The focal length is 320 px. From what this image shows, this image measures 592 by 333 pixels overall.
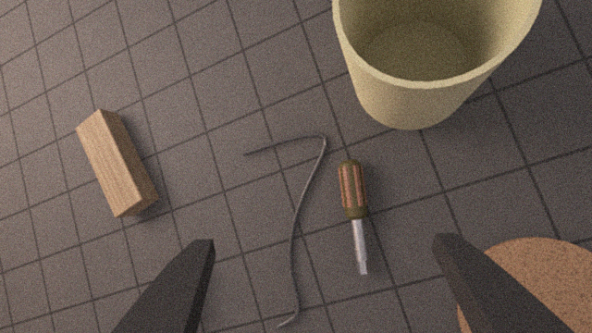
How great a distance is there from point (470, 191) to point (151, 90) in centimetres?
29.2

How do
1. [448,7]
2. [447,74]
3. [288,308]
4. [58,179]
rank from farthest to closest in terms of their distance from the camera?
[58,179] > [288,308] > [447,74] > [448,7]

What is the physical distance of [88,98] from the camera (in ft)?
1.081

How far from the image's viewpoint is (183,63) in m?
0.300

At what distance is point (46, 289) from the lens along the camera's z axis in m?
0.332

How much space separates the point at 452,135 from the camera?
23.5cm

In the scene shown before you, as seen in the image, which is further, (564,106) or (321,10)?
(321,10)

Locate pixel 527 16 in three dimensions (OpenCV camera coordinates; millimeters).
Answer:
(93, -60, 128)

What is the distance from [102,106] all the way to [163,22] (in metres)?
0.105

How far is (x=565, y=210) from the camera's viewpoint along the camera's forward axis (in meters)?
0.214

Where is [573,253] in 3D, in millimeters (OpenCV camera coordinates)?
(181, 57, 208)

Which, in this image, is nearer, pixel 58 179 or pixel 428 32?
pixel 428 32

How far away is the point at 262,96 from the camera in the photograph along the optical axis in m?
0.277

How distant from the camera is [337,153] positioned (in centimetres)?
25.7

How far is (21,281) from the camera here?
0.342 m

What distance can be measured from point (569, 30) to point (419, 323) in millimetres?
230

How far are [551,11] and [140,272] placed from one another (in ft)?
1.295
